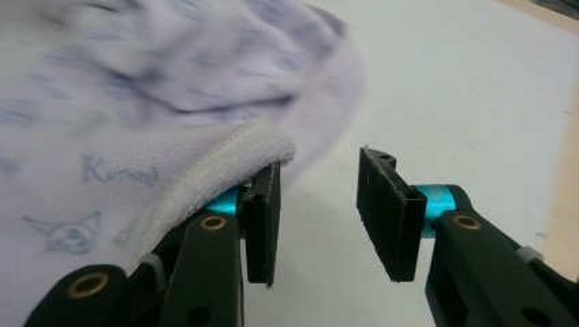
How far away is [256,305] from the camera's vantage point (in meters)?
0.154

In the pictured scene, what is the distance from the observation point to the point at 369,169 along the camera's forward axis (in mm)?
96

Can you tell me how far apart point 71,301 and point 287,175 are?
0.150 metres

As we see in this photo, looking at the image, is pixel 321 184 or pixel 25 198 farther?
pixel 321 184

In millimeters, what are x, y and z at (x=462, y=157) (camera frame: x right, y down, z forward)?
(124, -4, 212)

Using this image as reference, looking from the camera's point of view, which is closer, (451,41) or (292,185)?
(292,185)

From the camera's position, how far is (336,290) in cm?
16.0

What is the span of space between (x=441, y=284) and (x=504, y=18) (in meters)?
0.356

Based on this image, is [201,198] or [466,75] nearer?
[201,198]

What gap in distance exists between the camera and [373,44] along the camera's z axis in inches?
10.71

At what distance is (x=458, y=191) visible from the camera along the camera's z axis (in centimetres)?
8.1

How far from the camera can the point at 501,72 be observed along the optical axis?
0.263 meters

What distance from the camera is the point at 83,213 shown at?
0.473 ft

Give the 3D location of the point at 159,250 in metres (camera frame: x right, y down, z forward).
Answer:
(-0.030, 0.020, 0.068)

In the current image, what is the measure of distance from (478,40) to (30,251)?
1.223 feet

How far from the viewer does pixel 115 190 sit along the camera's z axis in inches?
5.85

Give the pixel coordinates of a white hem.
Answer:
[226, 170]

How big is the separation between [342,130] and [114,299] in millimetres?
186
